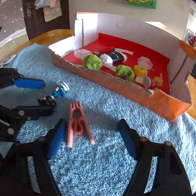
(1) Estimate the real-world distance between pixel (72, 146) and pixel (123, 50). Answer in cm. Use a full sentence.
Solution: The actual distance between pixel (72, 146) and pixel (123, 50) is close to 27.7 centimeters.
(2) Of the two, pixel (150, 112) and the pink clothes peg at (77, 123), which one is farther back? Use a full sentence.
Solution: Between pixel (150, 112) and the pink clothes peg at (77, 123), the object deeper in the scene is pixel (150, 112).
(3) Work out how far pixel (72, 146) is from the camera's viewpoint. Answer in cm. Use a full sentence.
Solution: The distance between the camera and pixel (72, 146) comes out to 10.0 centimeters.
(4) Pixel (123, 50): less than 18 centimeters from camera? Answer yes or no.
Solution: no
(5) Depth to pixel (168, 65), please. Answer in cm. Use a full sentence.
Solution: Pixel (168, 65) is at a depth of 21.3 centimeters.
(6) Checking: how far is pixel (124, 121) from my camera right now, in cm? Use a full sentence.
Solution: The scene depth at pixel (124, 121) is 10.7 centimeters.
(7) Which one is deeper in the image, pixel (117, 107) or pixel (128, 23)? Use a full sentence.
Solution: Between pixel (128, 23) and pixel (117, 107), the one lying at greater depth is pixel (128, 23).
